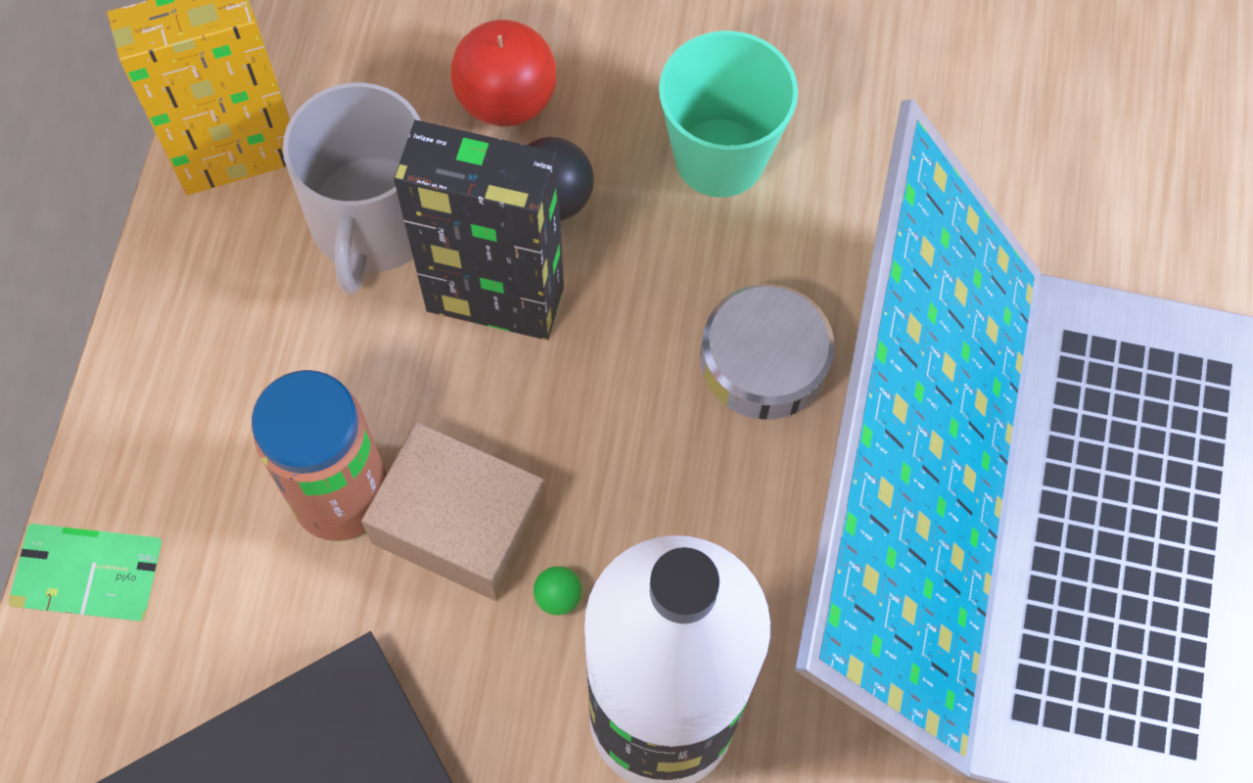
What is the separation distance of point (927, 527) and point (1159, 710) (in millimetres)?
194

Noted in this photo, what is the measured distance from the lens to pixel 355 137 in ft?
3.585

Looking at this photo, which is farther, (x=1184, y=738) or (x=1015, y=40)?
(x=1015, y=40)

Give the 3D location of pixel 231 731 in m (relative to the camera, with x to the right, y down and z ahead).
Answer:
(-0.230, 0.198, 0.942)

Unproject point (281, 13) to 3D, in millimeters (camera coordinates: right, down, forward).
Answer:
(-249, -273, 1169)

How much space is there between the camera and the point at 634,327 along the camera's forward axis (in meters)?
1.079

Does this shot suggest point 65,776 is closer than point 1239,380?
Yes

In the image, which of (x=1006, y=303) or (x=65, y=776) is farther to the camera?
(x=1006, y=303)

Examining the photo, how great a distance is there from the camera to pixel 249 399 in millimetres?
1057

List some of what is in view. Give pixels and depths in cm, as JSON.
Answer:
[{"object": "cup", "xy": [725, 109], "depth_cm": 112.5}, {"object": "ball", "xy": [557, 590], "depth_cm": 98.0}]

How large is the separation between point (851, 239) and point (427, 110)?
31.1 centimetres

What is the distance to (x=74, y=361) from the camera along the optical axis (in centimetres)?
178.0

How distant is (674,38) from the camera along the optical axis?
1164mm

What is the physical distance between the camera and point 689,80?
1.089 metres

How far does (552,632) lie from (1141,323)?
1.439 ft

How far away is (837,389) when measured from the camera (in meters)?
1.064

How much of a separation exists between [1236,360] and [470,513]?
51.1 centimetres

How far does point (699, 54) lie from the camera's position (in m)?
1.073
